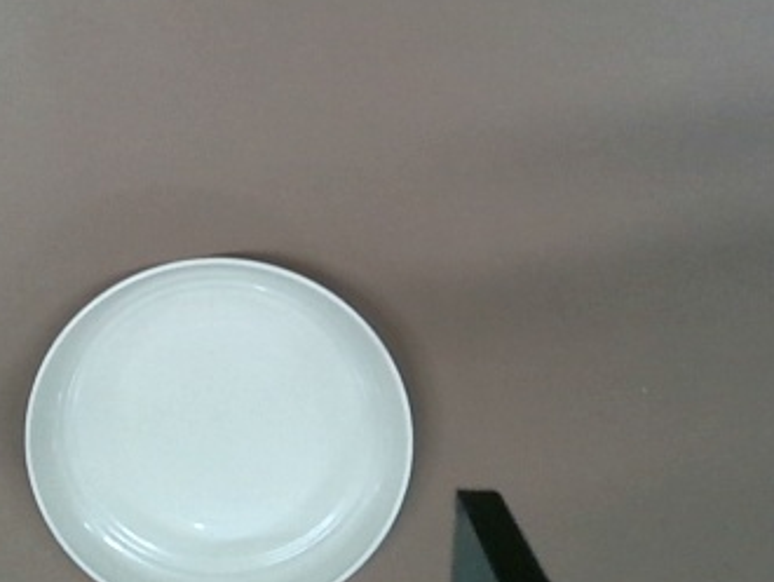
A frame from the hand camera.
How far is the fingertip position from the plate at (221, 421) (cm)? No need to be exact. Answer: The plate at (221, 421) is 32 centimeters away.
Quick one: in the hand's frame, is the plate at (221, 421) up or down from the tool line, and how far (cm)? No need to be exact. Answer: You'd move 10 centimeters down.
